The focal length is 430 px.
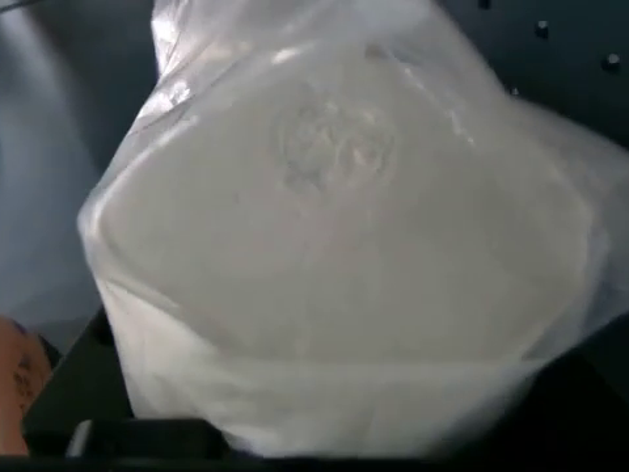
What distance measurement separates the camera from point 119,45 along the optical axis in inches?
15.83

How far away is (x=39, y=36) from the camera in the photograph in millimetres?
419

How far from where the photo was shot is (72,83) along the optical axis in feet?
1.204

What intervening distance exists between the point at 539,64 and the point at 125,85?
32.6 centimetres

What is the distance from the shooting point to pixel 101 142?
32.0cm

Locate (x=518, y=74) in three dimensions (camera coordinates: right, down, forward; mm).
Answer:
(76, -61, 168)

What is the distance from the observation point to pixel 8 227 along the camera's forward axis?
0.888 ft

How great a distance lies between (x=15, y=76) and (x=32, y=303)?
0.862 ft

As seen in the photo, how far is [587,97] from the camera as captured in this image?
150 mm

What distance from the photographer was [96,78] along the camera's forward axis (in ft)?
1.218

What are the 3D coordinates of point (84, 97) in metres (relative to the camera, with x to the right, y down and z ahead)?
(-0.201, -0.121, 0.355)

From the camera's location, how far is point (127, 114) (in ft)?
1.110

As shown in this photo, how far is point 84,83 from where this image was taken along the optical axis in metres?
0.366

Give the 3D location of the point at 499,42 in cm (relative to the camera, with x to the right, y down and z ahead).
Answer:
(7.0, -7.4, 17.0)
